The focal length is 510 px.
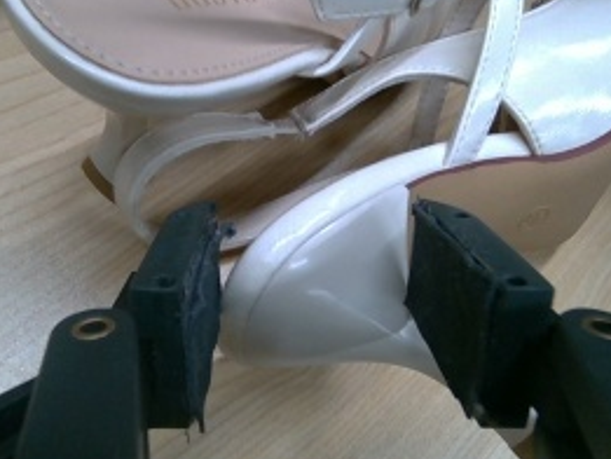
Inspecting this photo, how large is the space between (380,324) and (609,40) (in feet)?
0.376

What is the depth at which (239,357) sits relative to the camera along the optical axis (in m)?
0.096

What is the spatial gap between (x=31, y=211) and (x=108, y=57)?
0.237 feet

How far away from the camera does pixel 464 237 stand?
83 millimetres

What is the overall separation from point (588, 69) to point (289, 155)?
9.2cm

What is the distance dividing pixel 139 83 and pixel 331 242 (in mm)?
44

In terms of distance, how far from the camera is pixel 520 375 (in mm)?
76

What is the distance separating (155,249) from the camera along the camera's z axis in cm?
7.9

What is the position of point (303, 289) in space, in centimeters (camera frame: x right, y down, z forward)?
(-0.1, 1.1, 9.1)

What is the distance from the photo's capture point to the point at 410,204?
10.3cm

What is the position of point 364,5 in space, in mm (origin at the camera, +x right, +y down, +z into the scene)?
(14, -54, 123)

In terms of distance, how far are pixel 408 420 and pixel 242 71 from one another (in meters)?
0.109

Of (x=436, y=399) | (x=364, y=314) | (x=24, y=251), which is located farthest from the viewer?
(x=436, y=399)

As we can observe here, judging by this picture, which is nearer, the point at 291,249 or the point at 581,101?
the point at 291,249

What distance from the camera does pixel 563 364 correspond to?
0.223 feet

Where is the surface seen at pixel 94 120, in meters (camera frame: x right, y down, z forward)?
(-0.067, -0.035, 0.155)

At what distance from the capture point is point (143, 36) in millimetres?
91

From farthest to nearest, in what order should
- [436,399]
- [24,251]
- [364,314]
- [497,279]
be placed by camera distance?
1. [436,399]
2. [24,251]
3. [364,314]
4. [497,279]

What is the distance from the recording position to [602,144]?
14.4cm

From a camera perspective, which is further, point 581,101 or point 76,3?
point 581,101

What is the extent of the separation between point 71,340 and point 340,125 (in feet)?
0.477

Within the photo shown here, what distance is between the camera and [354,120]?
195mm

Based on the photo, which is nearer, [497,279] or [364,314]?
[497,279]
